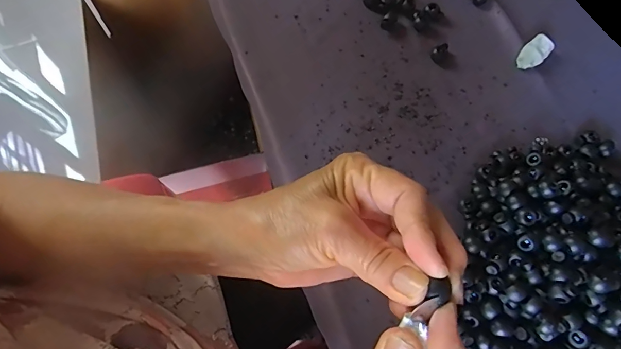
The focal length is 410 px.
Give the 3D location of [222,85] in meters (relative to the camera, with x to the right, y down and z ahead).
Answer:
(-0.193, -0.195, 0.911)

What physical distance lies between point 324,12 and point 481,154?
0.677ft

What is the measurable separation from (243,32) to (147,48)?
521 millimetres

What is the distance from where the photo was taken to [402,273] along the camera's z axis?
19.0 centimetres

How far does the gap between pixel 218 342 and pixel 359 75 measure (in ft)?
0.883

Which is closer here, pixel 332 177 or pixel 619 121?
pixel 332 177

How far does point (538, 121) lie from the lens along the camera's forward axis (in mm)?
389

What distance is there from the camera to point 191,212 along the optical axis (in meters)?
0.234

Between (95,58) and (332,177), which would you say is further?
(95,58)

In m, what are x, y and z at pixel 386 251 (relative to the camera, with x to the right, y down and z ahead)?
(0.036, 0.037, 0.197)

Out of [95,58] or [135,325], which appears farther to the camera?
[95,58]

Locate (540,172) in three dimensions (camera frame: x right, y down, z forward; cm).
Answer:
(18.9, -0.1, 34.1)

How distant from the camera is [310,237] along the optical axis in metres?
0.195

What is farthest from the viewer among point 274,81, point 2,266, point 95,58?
point 95,58

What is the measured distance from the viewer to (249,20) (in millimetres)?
417

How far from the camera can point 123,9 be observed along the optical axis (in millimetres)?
771

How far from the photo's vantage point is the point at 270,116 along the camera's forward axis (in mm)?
380

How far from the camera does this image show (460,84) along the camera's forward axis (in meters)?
0.399

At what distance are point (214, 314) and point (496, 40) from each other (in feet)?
1.227

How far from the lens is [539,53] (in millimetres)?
402

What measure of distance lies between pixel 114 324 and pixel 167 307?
0.179ft

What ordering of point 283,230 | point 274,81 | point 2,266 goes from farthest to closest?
1. point 274,81
2. point 2,266
3. point 283,230

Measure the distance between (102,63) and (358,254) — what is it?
817 millimetres
